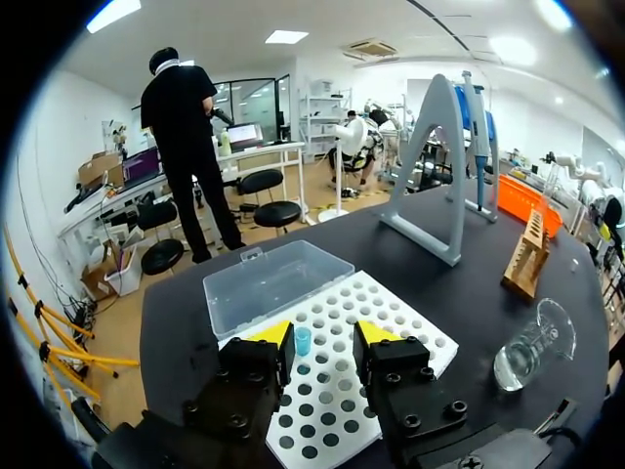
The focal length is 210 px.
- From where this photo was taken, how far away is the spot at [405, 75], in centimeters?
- 404.3 centimeters
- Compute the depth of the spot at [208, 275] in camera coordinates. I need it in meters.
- 0.264 meters
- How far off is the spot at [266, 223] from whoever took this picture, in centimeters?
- 124.1 centimeters
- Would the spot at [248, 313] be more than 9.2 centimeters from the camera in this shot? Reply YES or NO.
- YES
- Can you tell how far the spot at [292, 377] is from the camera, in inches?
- 3.9 inches
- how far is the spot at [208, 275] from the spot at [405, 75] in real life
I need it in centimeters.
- 662.9 centimeters
